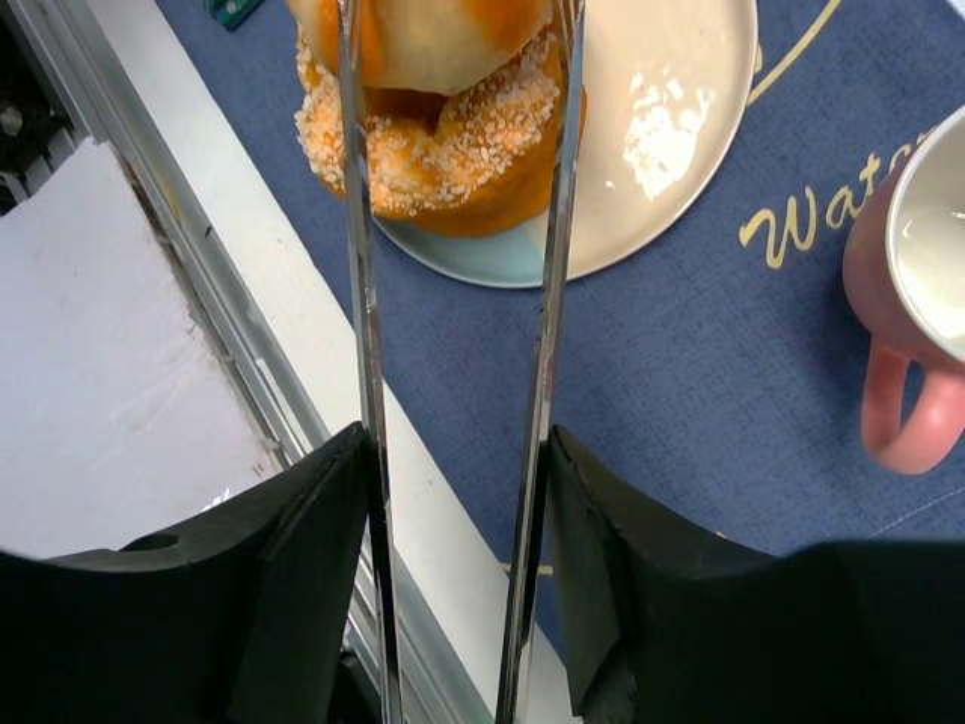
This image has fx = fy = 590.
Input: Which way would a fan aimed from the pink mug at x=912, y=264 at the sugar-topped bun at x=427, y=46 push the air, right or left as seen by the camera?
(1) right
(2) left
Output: 2
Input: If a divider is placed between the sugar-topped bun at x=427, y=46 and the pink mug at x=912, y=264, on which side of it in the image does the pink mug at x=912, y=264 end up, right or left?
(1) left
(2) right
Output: 2
